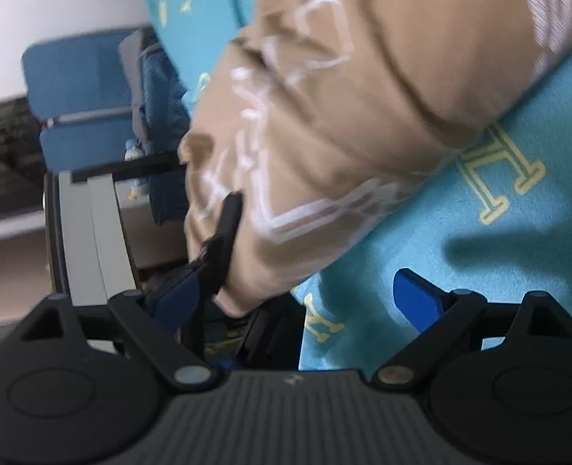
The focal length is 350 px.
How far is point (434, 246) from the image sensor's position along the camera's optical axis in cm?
17.7

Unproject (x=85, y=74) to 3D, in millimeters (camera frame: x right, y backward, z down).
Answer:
(-824, -1131, -614)

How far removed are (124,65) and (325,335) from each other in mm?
1298

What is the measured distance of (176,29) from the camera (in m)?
0.56

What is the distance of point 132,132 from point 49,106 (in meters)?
0.42

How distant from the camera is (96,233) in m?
0.77

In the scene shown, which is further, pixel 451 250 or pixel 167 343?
pixel 451 250

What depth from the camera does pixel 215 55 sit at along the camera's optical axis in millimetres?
396

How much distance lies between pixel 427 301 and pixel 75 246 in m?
0.83

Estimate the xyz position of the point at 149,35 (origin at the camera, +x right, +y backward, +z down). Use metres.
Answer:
(-0.469, -0.967, -0.650)

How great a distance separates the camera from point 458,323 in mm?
76

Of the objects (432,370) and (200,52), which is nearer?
(432,370)

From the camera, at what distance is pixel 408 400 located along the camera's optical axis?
0.05 metres

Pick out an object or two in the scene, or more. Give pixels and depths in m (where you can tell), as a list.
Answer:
- shirt (382, 66)
- blue bedcover (523, 259): 0.129 m

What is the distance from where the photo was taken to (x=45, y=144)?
129.1cm

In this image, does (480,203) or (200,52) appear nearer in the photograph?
(480,203)

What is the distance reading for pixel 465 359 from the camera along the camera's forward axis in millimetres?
59

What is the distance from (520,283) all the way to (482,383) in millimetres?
109
